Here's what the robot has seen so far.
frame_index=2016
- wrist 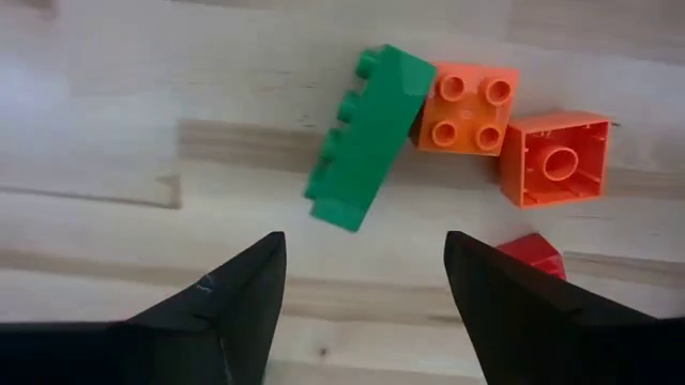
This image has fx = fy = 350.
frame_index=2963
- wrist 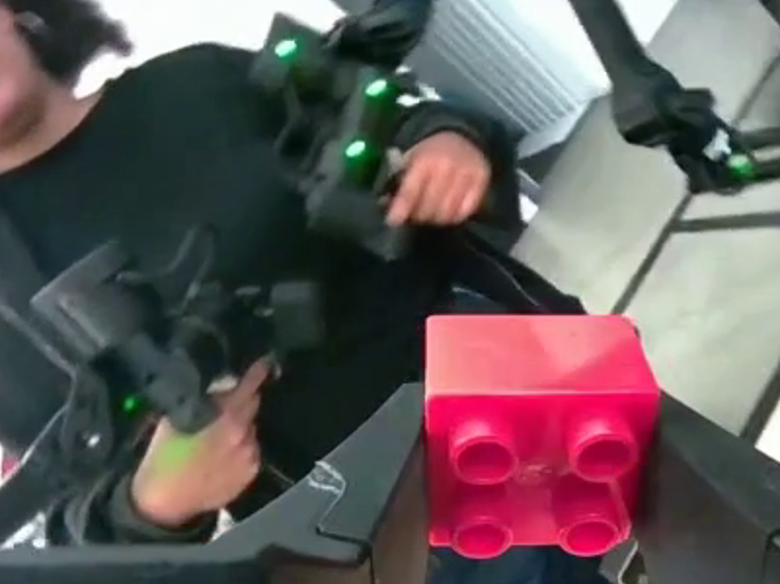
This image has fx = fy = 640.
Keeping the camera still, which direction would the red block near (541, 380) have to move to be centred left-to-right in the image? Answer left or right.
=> left
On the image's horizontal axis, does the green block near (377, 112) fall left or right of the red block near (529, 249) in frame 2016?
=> left
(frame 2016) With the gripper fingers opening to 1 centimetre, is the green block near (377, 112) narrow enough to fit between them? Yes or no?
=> no
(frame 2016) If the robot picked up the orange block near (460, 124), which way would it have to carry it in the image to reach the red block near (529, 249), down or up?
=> down
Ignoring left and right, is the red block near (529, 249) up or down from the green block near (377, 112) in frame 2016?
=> down
